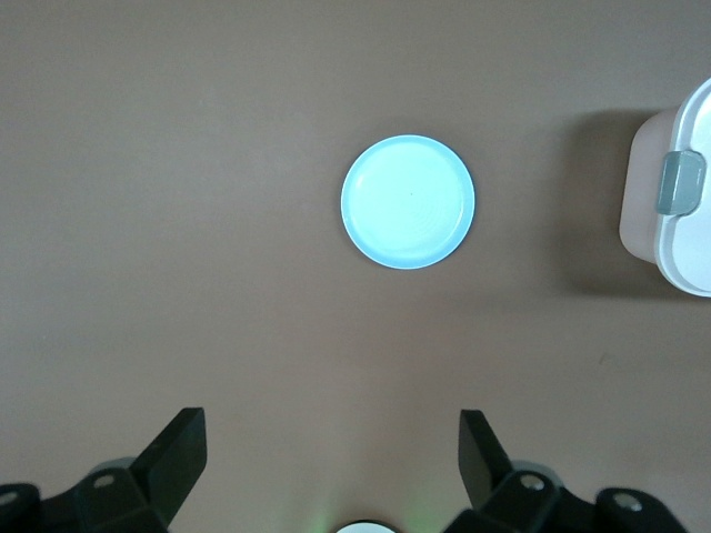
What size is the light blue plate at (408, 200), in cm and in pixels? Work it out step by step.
Physical size: about 18.6 cm
Edge pixels: (341, 202), (474, 202)
Size in the image = 474 - 341 = 133 px
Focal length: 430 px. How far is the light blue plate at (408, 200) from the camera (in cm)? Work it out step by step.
Depth = focal length * physical size / size in the image = 430 * 18.6 / 133 = 60.1 cm
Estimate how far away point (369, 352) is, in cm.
66.4
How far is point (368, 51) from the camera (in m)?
0.583
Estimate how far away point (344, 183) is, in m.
0.602
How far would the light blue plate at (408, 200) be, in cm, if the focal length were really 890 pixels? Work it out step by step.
Depth = focal length * physical size / size in the image = 890 * 18.6 / 133 = 124.5 cm
